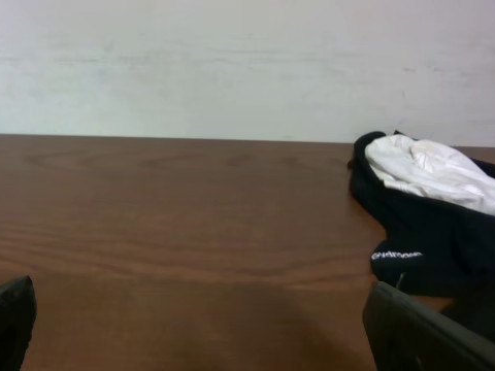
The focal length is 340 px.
The picture puts the black garment seen at (x=458, y=245) at a depth of 323 millimeters.
